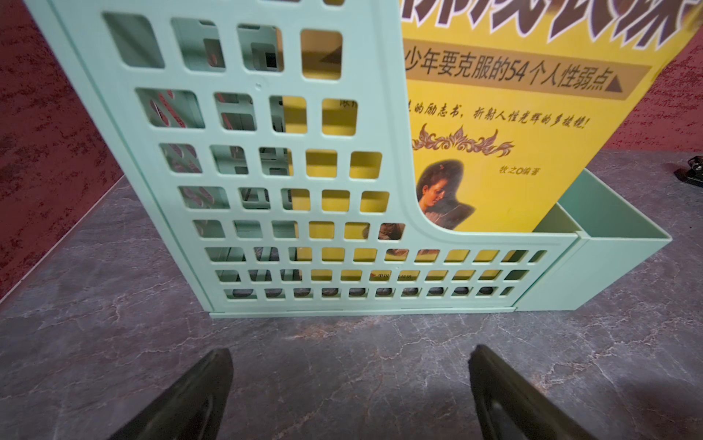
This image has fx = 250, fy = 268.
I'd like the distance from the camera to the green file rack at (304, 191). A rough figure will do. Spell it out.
one hundred twenty-seven millimetres
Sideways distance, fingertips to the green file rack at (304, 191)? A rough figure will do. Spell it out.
left: twenty-three millimetres
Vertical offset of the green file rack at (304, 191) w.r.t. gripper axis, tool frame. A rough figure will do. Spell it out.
up: forty-two millimetres
